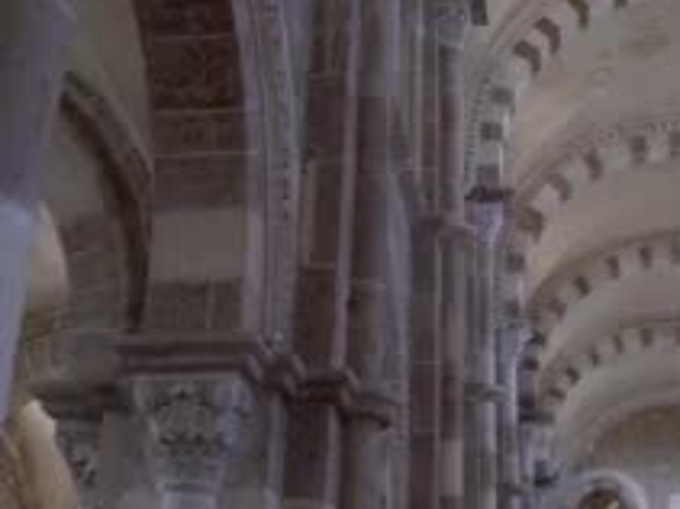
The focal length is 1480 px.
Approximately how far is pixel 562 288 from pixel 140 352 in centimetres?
1989

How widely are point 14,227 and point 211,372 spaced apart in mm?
3332

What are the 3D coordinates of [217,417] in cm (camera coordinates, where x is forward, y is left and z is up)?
(744, 58, -79)

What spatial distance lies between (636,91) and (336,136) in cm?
1393

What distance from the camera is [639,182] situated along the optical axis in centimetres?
2508

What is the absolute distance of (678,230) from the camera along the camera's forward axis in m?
26.6

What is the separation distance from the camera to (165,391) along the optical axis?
7.47m

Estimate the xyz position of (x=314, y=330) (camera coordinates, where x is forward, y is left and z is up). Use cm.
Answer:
(844, 14, -42)

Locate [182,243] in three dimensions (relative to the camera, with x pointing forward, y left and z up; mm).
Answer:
(7629, 774, 58)

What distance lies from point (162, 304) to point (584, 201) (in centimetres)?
1824

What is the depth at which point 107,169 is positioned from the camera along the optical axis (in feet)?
37.9

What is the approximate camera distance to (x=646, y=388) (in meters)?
34.0

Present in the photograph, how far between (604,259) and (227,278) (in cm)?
2003

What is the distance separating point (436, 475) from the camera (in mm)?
13190

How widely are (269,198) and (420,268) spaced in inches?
240

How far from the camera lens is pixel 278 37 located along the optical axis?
26.2ft

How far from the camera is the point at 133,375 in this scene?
752cm

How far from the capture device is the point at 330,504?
8.29 metres

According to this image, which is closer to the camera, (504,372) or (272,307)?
(272,307)

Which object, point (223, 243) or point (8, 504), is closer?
point (223, 243)
